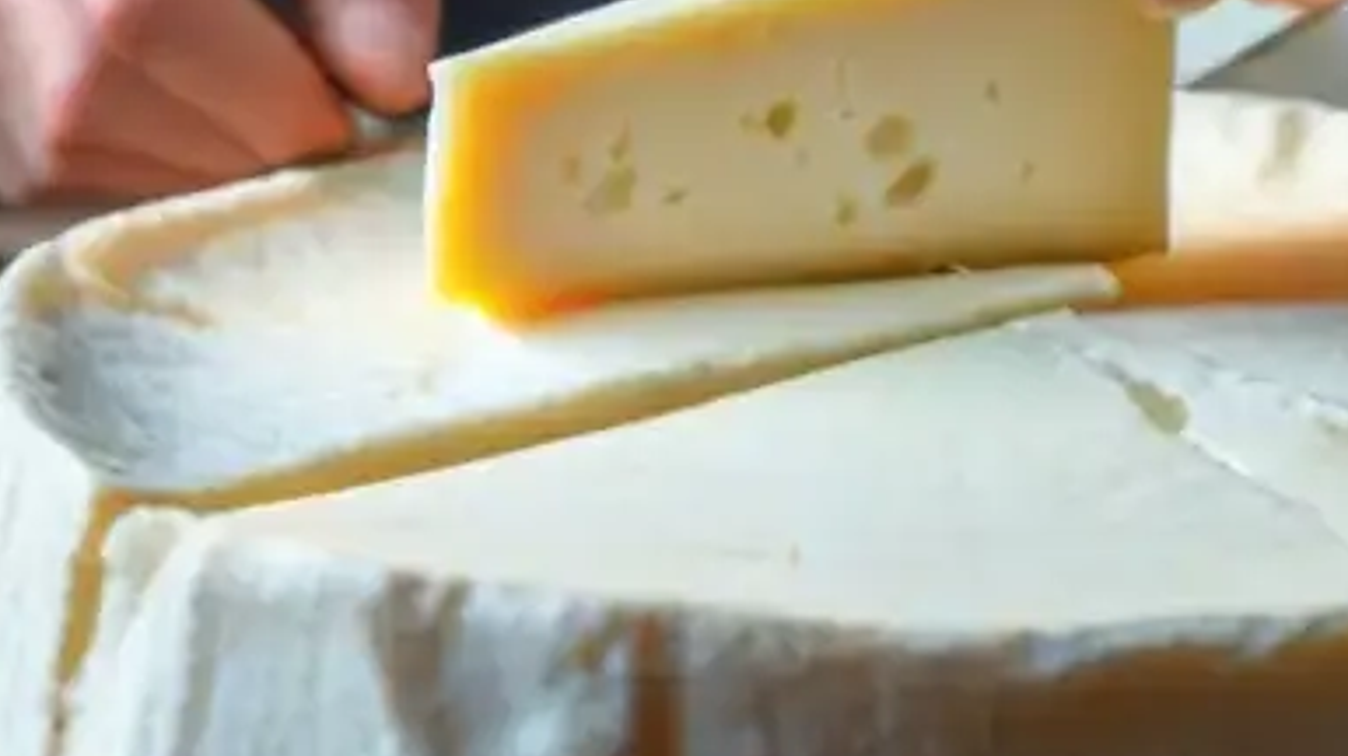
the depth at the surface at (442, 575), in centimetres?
The surface at (442, 575) sits about 87 cm away.
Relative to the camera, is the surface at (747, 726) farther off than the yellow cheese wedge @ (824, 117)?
no
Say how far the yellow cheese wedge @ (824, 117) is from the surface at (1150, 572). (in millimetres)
Straight line: 133 mm.
